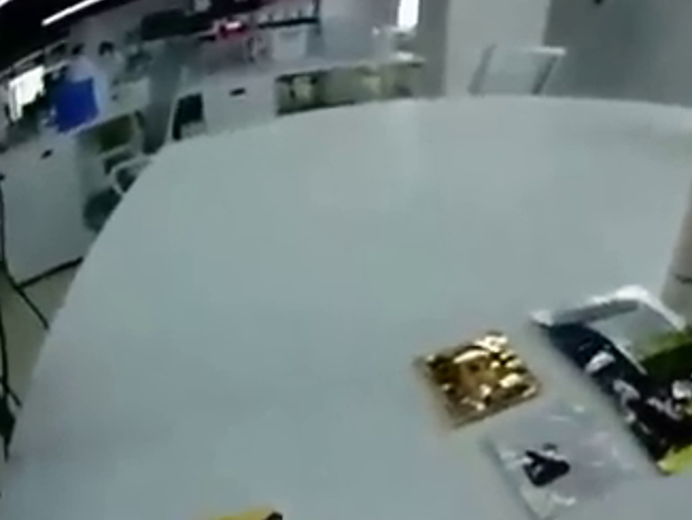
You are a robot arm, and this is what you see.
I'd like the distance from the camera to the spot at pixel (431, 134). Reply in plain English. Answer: Close to 80.7cm.
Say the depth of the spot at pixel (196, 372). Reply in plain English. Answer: 32.7cm from the camera.
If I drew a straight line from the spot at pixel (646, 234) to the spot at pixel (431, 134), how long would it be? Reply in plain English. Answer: Roughly 47.4cm.
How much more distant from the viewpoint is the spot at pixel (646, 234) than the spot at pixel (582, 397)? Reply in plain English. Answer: I'd say 17.0cm.
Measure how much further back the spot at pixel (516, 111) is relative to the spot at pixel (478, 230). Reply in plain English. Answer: Just about 53.0cm.
